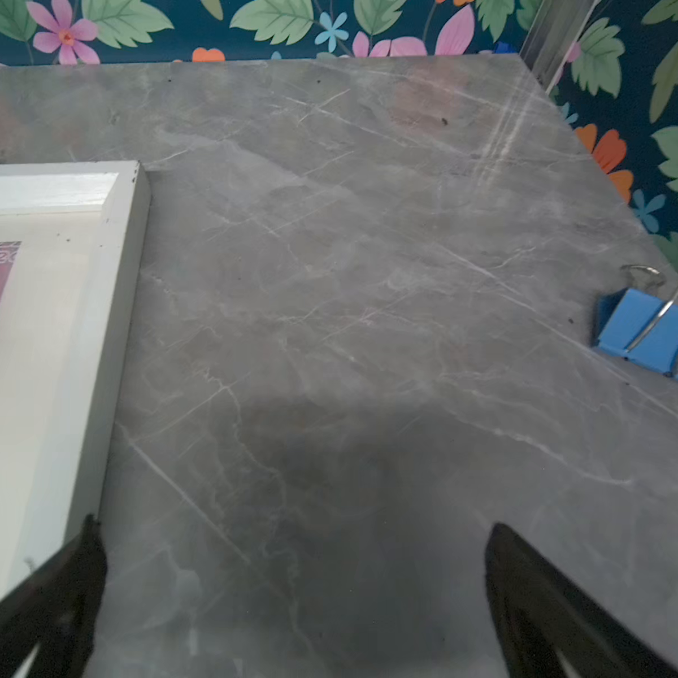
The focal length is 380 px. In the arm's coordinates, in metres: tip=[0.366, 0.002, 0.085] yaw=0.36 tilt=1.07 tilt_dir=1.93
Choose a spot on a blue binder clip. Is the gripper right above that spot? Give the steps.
Blue binder clip: pixel (663, 335)
Going straight down, the gripper lands at: (291, 567)
Offset right in the picture ~ 0.189 m
Offset up in the picture ~ 0.092 m
Picture right, in the arm's axes = (cos(yaw), sin(yaw)) = (cos(0.36), sin(0.36)) = (0.936, 0.352)
Picture up, in the arm's axes = (-sin(yaw), cos(yaw)) = (-0.352, 0.936)
Move = offset right * picture right + offset up * picture up = 0.189 * (0.936, 0.352) + 0.092 * (-0.352, 0.936) = (0.145, 0.153) m
New position = tip + move = (0.366, 0.002) + (0.145, 0.153) = (0.511, 0.155) m
Distance to move = sqrt(0.145**2 + 0.153**2) = 0.211 m
Lined up (within 0.02 m)? 0.211 >= 0.02, so no
